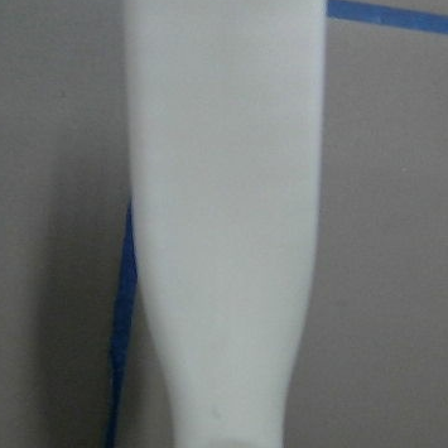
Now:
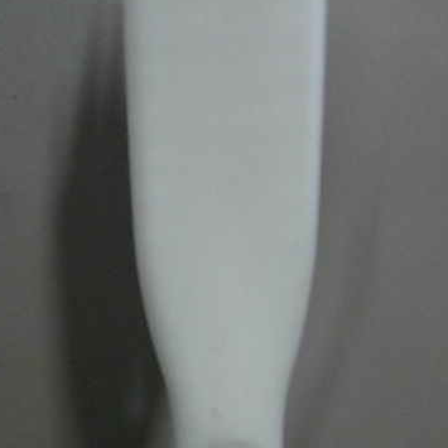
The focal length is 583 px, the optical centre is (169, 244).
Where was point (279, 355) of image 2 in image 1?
moved
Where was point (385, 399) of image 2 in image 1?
out of view
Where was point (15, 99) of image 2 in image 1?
hidden
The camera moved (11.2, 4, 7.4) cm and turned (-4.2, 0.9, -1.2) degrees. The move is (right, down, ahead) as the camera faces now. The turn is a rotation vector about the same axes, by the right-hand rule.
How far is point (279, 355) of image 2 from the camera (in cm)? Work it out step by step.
Match in image 1: it moved, so can't triangulate
Depth by eye ≈ 12.8 cm
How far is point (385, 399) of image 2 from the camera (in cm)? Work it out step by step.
Match in image 1: out of view, so can't triangulate
Depth by eye ≈ 26.4 cm
